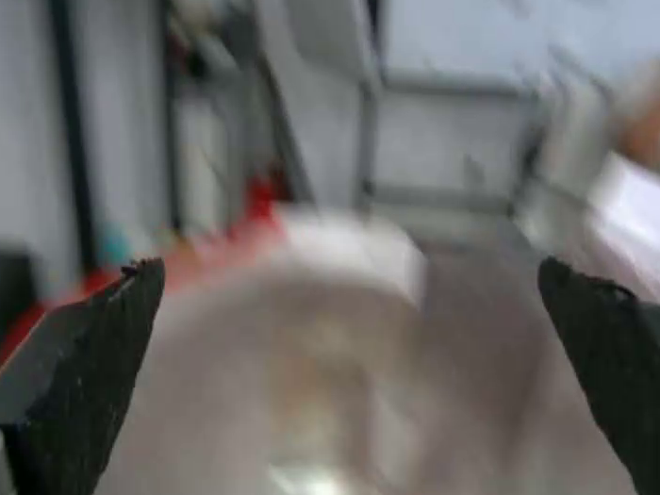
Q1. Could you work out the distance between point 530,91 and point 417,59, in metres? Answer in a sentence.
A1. Point 530,91 and point 417,59 sit about 0.68 metres from each other.

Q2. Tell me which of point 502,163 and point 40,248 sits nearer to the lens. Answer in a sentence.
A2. In the comparison between point 502,163 and point 40,248, the closer to the camera is point 40,248.

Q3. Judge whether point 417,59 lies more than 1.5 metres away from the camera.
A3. yes

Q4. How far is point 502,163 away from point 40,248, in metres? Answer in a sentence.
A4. From point 502,163 to point 40,248 it is 2.81 metres.

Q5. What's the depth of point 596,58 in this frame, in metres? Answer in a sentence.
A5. Looking through the camera, point 596,58 is about 2.69 metres away.

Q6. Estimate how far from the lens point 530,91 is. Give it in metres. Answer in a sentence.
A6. From where the picture was taken, point 530,91 is about 2.71 metres away.

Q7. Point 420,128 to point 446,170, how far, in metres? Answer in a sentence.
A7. The actual distance between point 420,128 and point 446,170 is close to 0.28 metres.

